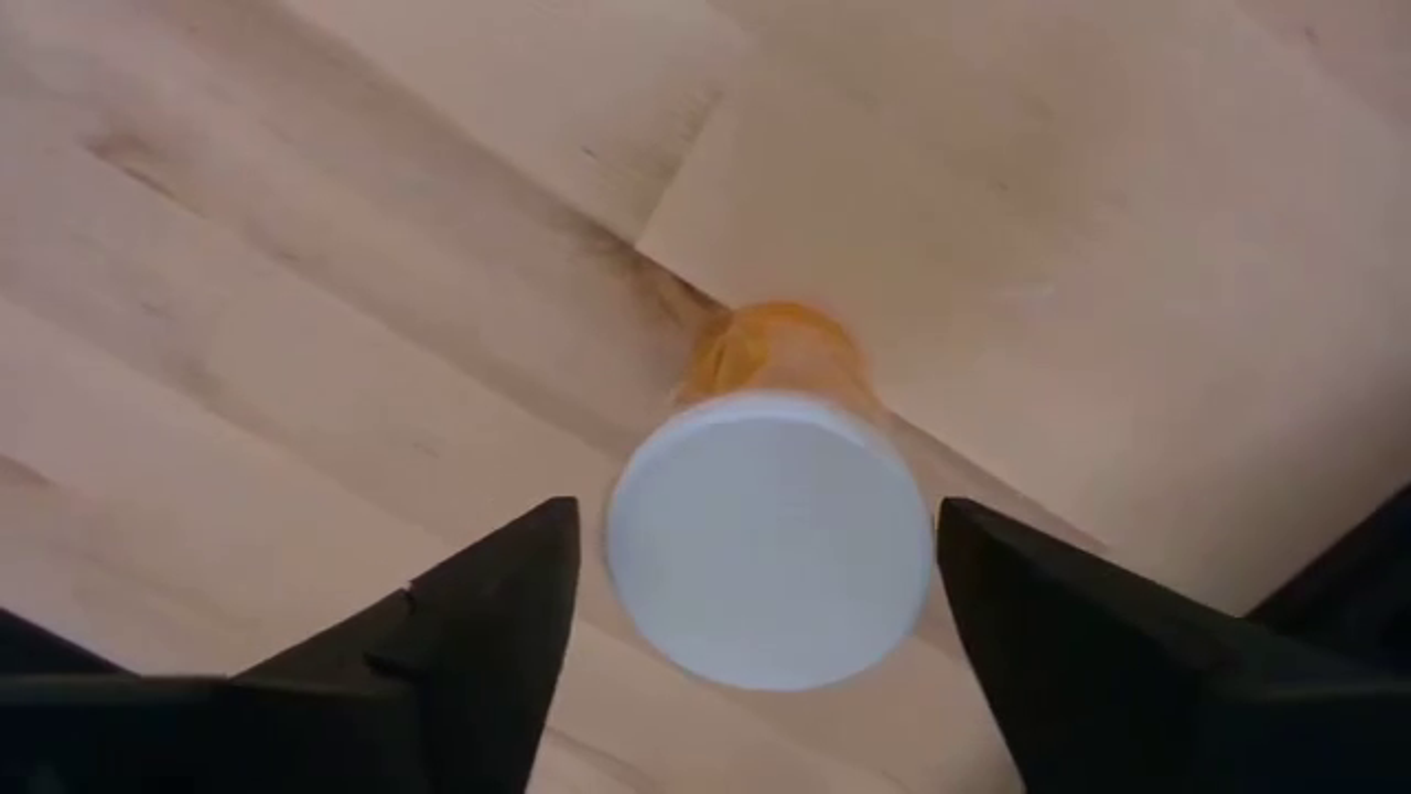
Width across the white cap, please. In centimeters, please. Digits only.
4.3
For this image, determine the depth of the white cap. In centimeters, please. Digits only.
9.5
